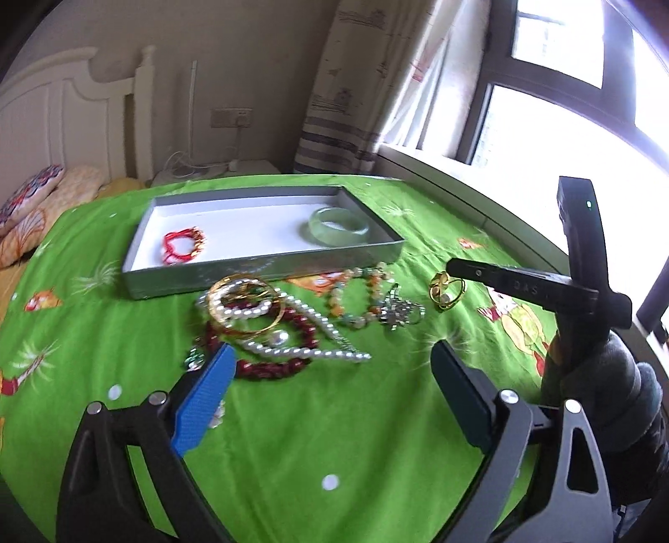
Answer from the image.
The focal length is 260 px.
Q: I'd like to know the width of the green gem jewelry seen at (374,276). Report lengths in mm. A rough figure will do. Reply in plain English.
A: Around 48 mm across.
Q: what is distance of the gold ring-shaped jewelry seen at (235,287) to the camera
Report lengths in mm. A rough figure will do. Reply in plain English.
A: Somewhere near 208 mm.
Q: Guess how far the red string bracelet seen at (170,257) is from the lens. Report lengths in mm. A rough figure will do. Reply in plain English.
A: It's 231 mm away.
